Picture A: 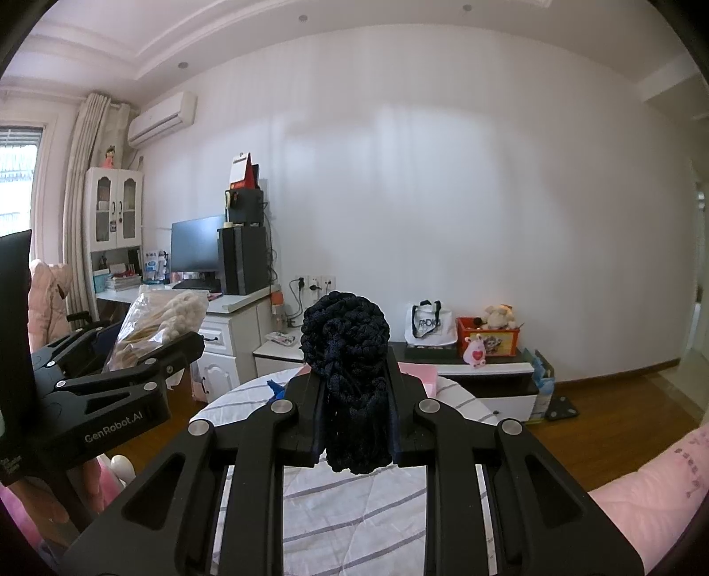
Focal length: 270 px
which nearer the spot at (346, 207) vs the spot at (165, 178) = spot at (346, 207)
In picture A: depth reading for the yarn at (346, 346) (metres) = 0.1
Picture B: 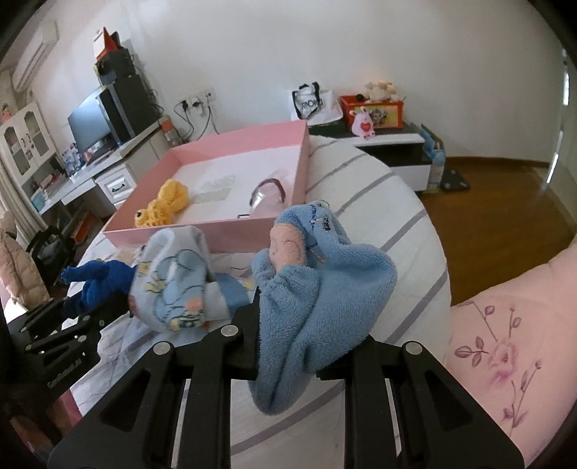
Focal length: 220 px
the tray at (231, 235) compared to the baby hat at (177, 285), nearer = baby hat
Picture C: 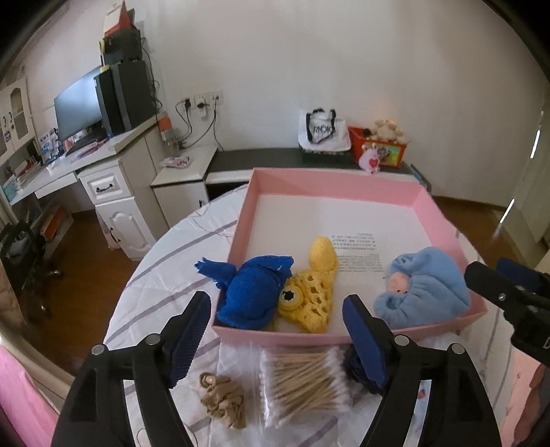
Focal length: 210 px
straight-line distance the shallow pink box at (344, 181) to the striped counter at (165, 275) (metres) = 0.3
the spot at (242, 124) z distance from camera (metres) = 1.2
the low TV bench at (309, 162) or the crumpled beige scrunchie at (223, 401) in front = crumpled beige scrunchie
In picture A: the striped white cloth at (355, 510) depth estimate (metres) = 0.3
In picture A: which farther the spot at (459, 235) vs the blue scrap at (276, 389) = spot at (459, 235)
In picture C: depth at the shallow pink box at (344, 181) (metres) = 0.3
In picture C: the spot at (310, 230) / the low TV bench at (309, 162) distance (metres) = 0.9
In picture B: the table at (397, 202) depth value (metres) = 0.2
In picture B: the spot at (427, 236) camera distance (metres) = 0.2
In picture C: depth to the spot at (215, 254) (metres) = 0.3
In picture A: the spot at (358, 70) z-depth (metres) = 1.4
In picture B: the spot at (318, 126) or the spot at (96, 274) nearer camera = spot at (96, 274)
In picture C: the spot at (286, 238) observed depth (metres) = 0.3
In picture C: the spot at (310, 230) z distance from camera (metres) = 0.3
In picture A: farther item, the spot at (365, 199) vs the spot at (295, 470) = spot at (365, 199)
